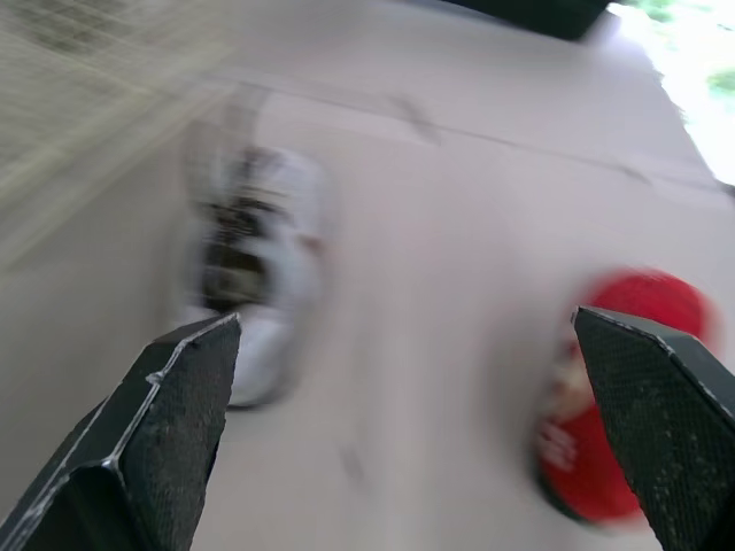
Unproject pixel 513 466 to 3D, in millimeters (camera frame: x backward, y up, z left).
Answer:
(-219, -93, -72)

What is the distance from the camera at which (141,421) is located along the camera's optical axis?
0.061 m

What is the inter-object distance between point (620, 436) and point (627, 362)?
0.049 ft

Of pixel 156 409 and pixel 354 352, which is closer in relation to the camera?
pixel 156 409

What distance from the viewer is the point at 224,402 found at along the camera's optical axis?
9.4cm

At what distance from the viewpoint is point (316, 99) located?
1.225 ft

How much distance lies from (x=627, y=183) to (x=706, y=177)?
0.315 ft

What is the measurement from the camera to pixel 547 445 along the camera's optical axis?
22.3cm

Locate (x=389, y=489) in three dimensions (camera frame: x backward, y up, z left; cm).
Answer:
(-20.6, -9.8, -1.0)

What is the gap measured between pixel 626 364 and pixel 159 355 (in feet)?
0.269

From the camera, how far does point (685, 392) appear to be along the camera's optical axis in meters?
0.066

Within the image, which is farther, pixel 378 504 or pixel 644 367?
pixel 378 504

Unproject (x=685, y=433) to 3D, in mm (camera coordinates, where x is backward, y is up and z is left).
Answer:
(-66, -23, -47)

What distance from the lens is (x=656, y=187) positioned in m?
0.388

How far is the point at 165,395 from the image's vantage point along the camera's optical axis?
0.067m

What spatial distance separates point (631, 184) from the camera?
385 millimetres

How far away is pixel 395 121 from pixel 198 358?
336 mm

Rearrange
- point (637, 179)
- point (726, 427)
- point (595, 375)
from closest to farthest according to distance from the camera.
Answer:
1. point (726, 427)
2. point (595, 375)
3. point (637, 179)

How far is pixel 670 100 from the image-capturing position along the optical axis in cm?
50.1

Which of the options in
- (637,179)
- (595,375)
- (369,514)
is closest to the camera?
(595,375)

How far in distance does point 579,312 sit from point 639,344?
0.024m

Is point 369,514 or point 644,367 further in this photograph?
point 369,514
